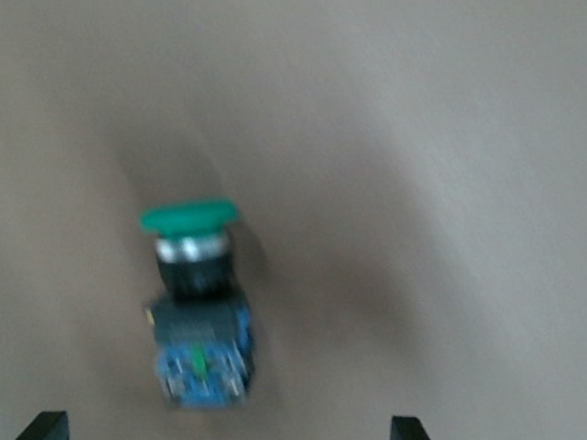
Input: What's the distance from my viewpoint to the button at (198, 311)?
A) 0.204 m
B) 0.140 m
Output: A) 0.204 m
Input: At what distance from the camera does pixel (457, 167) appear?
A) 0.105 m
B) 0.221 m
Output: B) 0.221 m
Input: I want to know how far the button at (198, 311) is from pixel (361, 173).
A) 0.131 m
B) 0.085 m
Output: B) 0.085 m
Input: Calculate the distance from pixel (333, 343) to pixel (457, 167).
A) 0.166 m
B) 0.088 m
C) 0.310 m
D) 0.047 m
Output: B) 0.088 m
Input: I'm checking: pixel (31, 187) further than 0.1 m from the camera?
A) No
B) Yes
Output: B) Yes
